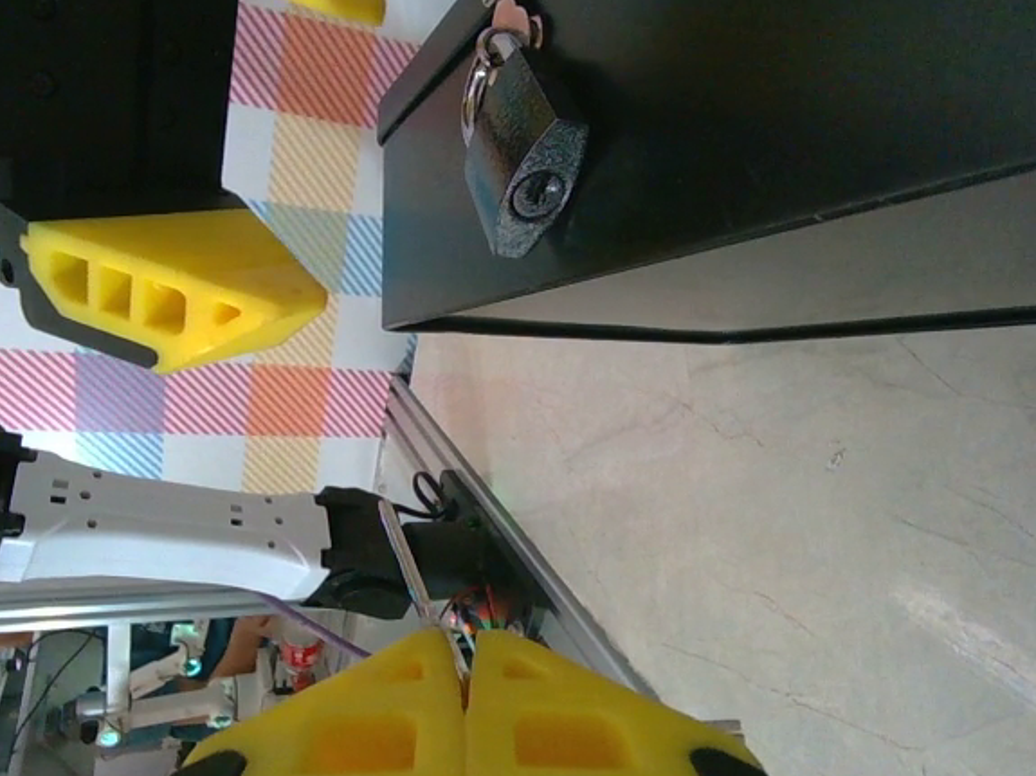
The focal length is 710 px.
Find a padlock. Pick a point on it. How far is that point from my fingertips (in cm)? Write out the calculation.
Where the fingertips would meet: pixel (464, 672), depth ≈ 9.3 cm
Padlock: pixel (527, 134), depth ≈ 13.8 cm
Forward = object depth − fingertip depth = 13.8 − 9.3 = 4.5 cm
Right of the fingertips ≈ 1.3 cm
Down from the fingertips ≈ -8.8 cm
Distance = √(forward² + right² + down²) = √(4.5² + 1.3² + (-8.8)²) = 10.0 cm
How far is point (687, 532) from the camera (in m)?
0.360
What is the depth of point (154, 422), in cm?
76.4
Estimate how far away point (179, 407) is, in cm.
76.7
